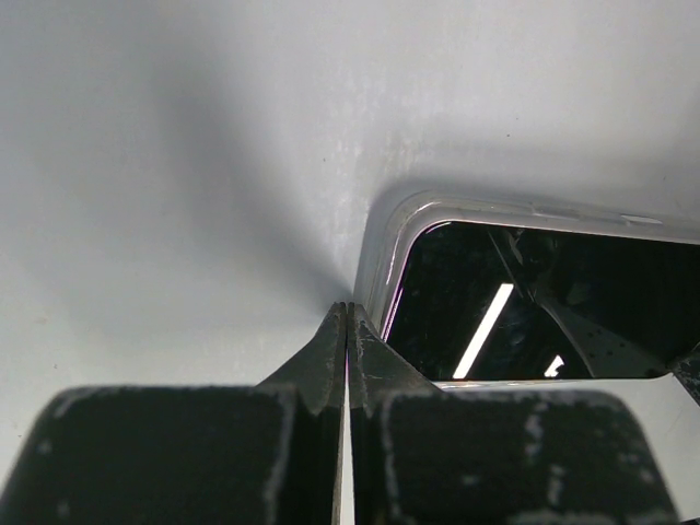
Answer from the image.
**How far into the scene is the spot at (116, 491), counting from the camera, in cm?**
2.9 centimetres.

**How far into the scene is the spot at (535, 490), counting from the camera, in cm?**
2.9 centimetres.

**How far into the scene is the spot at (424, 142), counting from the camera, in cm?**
13.0 centimetres.

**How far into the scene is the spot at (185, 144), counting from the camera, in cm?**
11.4 centimetres.

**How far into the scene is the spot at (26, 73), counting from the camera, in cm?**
9.9 centimetres.

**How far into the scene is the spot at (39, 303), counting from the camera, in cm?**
12.4 centimetres.

